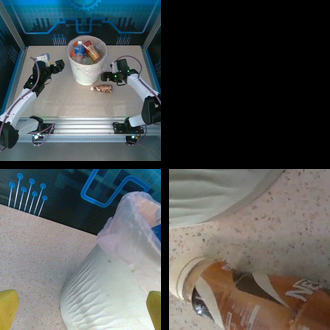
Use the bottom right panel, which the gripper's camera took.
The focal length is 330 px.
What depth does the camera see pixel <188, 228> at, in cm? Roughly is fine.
The depth is 26 cm.
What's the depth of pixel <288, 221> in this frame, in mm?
Somewhere near 217 mm.
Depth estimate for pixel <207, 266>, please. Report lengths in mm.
Looks like 218 mm.
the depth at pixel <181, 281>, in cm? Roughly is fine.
Approximately 22 cm.
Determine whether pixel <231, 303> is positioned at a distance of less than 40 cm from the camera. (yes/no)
yes
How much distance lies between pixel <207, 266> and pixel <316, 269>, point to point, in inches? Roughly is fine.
That's roughly 3 in.
